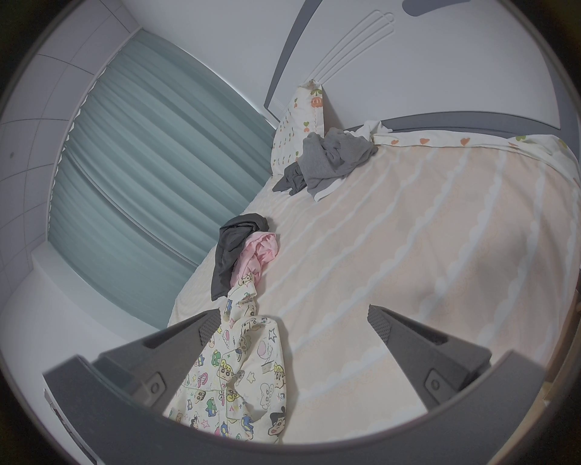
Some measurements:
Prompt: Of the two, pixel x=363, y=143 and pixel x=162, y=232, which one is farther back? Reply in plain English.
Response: Of the pair pixel x=363, y=143 and pixel x=162, y=232, the one farther out is pixel x=162, y=232.

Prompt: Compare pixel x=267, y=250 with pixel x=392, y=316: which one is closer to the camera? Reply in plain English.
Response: Of pixel x=267, y=250 and pixel x=392, y=316, the lower depth value goes to pixel x=392, y=316.

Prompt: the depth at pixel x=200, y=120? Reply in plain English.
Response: The camera is separated from pixel x=200, y=120 by 45.2 inches.

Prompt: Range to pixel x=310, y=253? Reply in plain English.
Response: The camera sees pixel x=310, y=253 at a depth of 13.4 inches.

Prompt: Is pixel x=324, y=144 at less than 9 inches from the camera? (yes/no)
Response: No.

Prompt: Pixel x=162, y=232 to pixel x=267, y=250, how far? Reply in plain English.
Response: The vector from pixel x=162, y=232 to pixel x=267, y=250 has a length of 63.6 inches.

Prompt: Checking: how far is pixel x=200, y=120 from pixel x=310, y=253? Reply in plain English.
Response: The straight-line distance between pixel x=200, y=120 and pixel x=310, y=253 is 64.1 inches.

